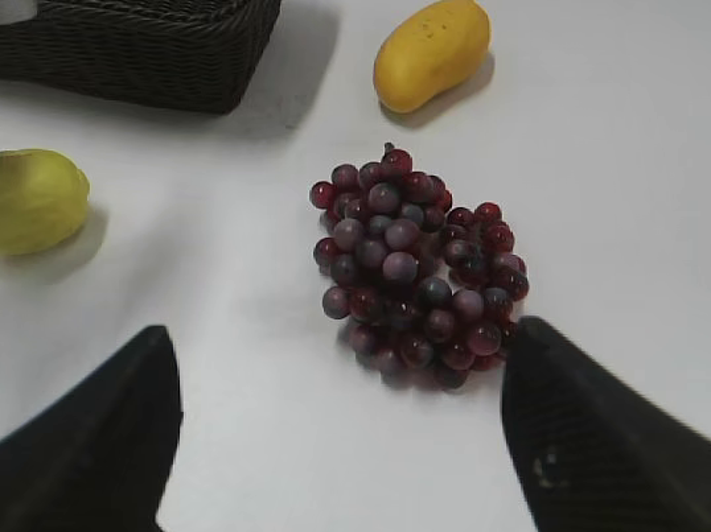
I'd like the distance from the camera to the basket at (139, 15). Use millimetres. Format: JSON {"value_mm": 379}
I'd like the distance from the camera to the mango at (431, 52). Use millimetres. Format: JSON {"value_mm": 414}
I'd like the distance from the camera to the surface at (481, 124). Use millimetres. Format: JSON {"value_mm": 433}
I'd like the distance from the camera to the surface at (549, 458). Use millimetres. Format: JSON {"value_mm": 102}
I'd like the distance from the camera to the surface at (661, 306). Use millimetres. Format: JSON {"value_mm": 344}
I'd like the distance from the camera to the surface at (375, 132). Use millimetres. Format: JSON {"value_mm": 438}
